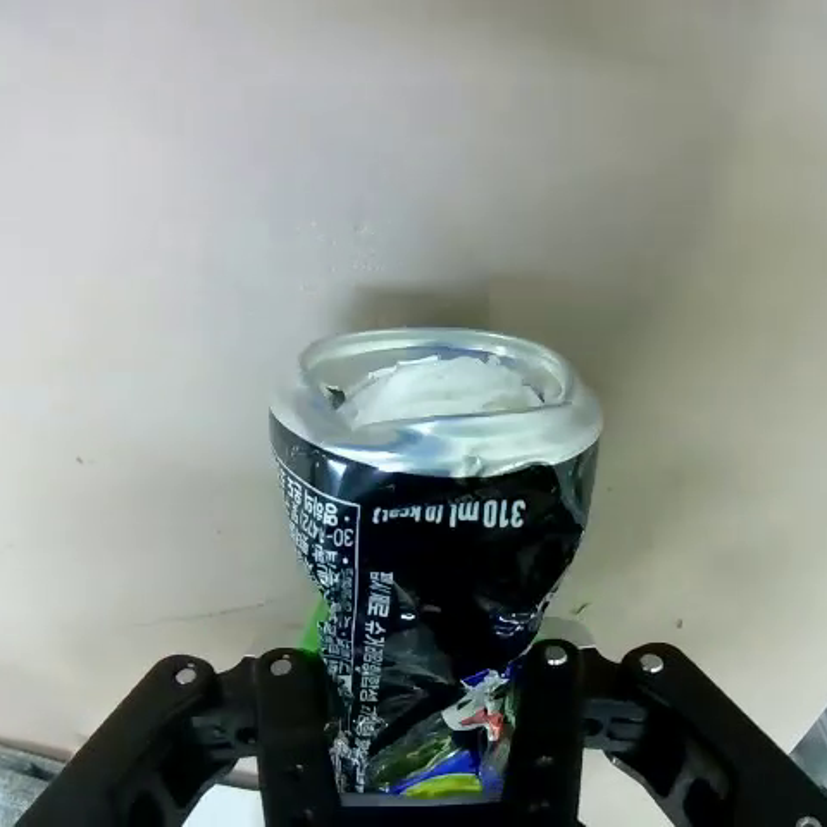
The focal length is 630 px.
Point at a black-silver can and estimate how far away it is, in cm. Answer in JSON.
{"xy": [435, 526], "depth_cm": 8.7}
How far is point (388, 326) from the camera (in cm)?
13.2
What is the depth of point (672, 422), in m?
0.14
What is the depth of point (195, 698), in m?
0.09
